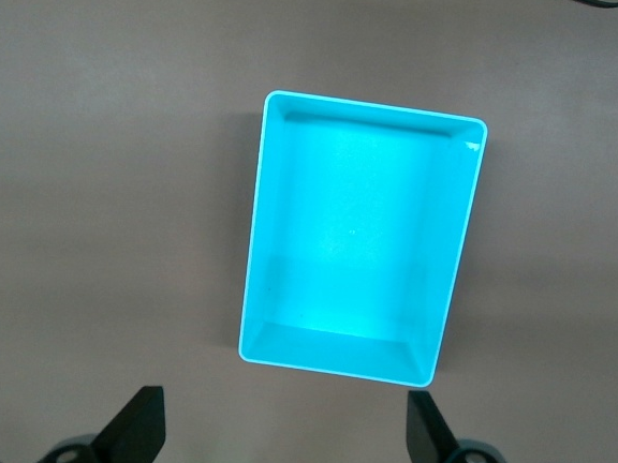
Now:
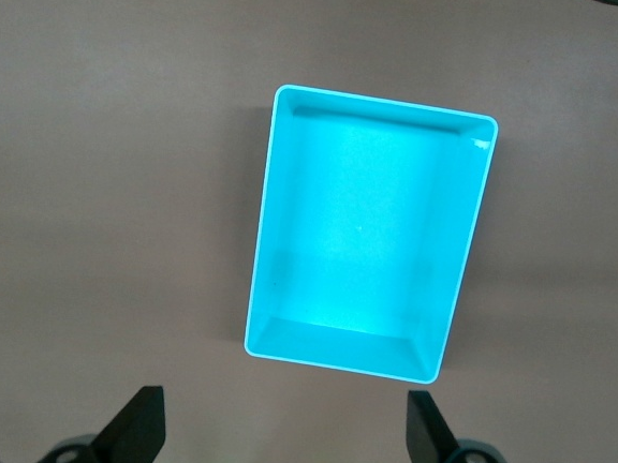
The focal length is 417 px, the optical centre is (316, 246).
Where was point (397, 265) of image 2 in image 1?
[391, 268]
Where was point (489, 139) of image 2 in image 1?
[479, 142]
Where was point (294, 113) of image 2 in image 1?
[285, 118]
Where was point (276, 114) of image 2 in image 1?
[266, 119]
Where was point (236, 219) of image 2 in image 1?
[230, 224]
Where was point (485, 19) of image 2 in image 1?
[474, 23]
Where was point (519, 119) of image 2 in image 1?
[510, 121]
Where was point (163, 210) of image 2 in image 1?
[157, 217]
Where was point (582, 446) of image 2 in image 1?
[579, 447]
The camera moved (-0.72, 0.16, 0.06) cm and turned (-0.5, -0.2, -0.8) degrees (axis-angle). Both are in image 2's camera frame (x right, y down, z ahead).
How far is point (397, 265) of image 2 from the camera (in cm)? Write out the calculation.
Same point in image 1: (391, 268)
Lens distortion: small
With the camera's turn undone = (391, 268) rotated by (0.5, 0.2, 0.8) degrees = (392, 265)
Disparity in x = 392 - 397 = -5 px, too small to triangulate
Estimated depth ~ 58.1 cm
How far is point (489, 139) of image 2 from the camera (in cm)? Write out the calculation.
Same point in image 1: (479, 142)
Lens distortion: small
With the camera's turn undone = (479, 142) rotated by (0.5, 0.2, 0.8) degrees = (483, 140)
Disparity in x = 483 - 489 = -6 px, too small to triangulate
Estimated depth ~ 44.9 cm
